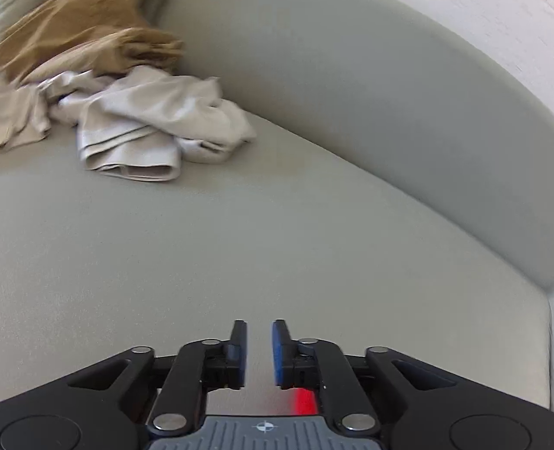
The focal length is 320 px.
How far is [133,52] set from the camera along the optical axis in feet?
1.060

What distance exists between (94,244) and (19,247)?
6.6 centimetres

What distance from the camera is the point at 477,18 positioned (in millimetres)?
386

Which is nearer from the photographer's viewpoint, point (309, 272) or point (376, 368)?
point (376, 368)

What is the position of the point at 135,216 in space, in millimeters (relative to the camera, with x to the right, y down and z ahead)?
(-118, -9, 253)

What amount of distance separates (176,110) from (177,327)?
21.5 centimetres

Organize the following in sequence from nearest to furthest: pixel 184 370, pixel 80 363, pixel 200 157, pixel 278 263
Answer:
pixel 184 370, pixel 80 363, pixel 278 263, pixel 200 157

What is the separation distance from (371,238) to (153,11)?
1.691ft

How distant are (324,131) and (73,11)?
420 millimetres

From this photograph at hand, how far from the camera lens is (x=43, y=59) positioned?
12.15 inches

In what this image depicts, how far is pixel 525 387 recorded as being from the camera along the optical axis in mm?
266

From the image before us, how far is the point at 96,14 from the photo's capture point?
35.0cm

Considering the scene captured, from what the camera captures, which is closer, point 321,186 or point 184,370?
point 184,370

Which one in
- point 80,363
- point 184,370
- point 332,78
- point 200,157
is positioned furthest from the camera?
point 332,78

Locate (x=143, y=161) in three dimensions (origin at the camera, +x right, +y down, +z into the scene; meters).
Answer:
(-0.124, -0.062, 0.280)

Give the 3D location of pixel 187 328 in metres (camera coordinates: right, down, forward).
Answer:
(-0.061, 0.070, 0.204)

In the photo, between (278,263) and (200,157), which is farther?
(200,157)

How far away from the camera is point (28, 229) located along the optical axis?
20.5 centimetres

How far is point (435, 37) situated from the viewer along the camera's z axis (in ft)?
1.201

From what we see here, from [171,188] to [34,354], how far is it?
0.188 metres

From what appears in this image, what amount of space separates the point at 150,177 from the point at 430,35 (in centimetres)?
41.7

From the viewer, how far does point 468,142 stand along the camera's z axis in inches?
15.48

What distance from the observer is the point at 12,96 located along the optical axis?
0.922 ft
